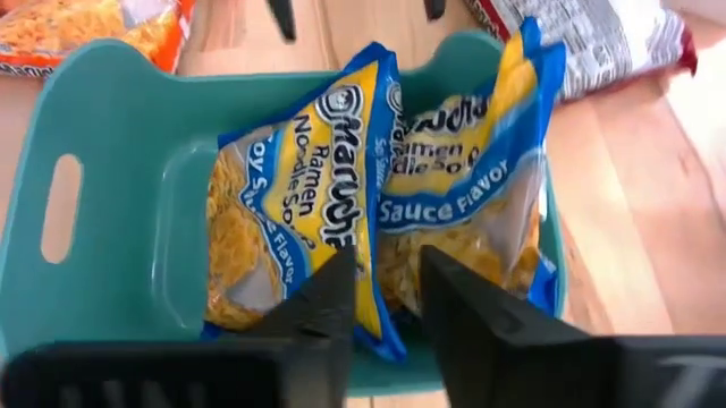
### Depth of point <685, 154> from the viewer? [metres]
Maybe 0.231 metres.

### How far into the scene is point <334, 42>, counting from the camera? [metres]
Close to 0.249 metres.

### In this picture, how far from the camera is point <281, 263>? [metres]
It's 0.153 metres away.

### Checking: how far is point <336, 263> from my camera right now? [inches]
It's 3.6 inches away.

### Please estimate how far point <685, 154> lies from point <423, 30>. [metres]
The distance is about 0.186 metres.

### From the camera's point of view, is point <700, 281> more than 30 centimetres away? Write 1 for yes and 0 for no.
0

